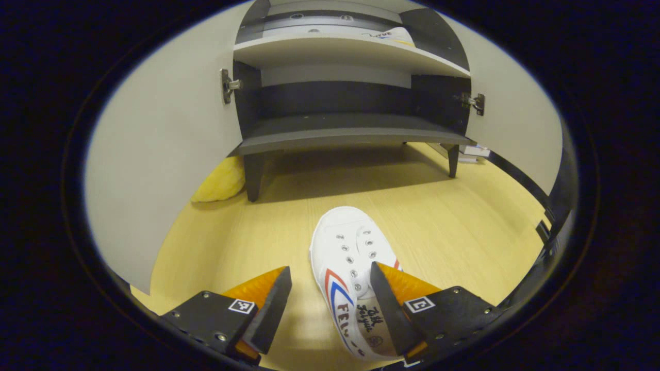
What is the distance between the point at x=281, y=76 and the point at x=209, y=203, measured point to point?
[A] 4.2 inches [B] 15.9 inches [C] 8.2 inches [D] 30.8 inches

B

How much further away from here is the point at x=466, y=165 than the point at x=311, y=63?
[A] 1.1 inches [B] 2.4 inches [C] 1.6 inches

B

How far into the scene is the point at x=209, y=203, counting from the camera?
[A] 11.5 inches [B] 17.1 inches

A

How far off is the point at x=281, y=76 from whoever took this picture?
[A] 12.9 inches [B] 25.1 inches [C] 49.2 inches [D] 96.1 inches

A

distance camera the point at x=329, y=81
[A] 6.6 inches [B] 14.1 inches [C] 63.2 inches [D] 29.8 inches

B

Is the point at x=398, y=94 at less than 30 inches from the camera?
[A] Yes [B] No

A

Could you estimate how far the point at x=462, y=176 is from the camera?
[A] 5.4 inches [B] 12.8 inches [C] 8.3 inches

B

